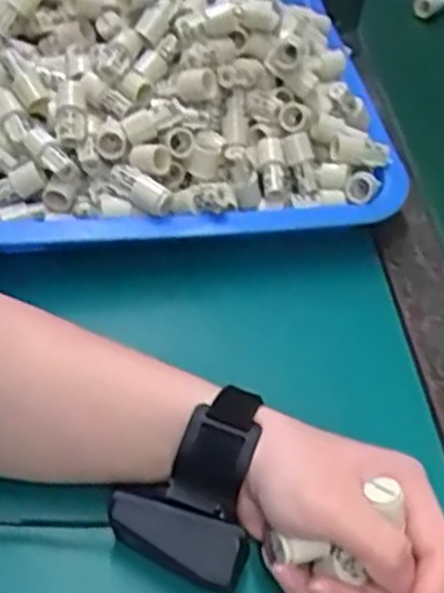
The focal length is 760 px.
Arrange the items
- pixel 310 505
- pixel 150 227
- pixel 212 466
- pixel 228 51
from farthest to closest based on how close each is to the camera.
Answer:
pixel 228 51
pixel 150 227
pixel 212 466
pixel 310 505

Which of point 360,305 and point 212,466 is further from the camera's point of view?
point 360,305

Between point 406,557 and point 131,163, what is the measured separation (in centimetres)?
30.8

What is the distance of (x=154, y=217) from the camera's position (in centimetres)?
49.0

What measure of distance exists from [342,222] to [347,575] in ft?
0.854

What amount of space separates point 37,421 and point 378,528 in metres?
0.184

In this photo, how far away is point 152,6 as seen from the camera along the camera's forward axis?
542 mm

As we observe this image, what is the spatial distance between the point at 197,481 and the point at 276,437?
0.048 metres

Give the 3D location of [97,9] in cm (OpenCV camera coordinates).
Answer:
(-8.6, -19.8, 55.7)

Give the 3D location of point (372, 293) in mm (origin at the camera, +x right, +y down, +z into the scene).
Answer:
(101, -2, 510)

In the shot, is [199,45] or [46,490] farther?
[199,45]

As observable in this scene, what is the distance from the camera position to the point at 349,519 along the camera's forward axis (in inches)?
12.49

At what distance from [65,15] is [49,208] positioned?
0.514 ft

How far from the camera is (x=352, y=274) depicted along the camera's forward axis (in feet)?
1.723

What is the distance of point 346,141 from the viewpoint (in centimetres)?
54.4

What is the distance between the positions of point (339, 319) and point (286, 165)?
114 millimetres

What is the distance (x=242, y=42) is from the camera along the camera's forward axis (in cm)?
55.9

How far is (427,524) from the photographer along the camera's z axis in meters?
0.330

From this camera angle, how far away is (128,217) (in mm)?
493

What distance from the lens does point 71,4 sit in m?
0.570

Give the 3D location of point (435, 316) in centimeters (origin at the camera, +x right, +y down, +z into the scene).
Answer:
(14.4, 1.3, 50.8)

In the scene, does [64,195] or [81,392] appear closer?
[81,392]

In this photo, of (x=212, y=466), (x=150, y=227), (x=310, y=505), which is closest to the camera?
(x=310, y=505)
